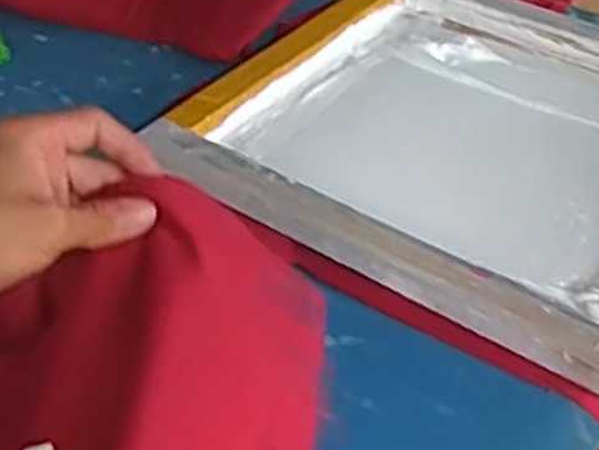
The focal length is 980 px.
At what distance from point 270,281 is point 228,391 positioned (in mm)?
79

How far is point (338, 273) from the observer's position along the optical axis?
0.85 m

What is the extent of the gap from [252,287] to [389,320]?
0.35m

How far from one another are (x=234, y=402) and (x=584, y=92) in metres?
0.73

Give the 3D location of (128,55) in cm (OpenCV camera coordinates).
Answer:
(-20.0, -19.9, 116.5)

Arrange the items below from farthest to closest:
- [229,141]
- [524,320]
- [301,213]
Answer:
1. [229,141]
2. [301,213]
3. [524,320]

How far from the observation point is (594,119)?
102.8 cm

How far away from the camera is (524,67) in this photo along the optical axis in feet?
3.59

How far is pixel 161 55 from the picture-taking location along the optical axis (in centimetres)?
117.2

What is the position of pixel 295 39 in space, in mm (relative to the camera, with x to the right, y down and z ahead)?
(-4, -212, 1122)

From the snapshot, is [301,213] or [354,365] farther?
[301,213]

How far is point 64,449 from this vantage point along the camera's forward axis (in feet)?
1.66

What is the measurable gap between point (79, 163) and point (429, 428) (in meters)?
0.38

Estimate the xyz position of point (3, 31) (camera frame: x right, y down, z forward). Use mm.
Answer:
(-355, -232, 1205)

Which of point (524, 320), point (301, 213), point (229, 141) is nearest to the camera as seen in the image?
point (524, 320)

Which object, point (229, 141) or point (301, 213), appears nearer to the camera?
point (301, 213)

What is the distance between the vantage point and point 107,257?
482 millimetres

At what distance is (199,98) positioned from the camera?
1.05 m

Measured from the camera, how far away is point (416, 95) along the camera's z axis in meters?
1.08

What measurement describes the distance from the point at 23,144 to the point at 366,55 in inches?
28.19

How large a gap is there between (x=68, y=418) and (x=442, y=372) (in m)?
0.37

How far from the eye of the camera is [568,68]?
108.4 cm
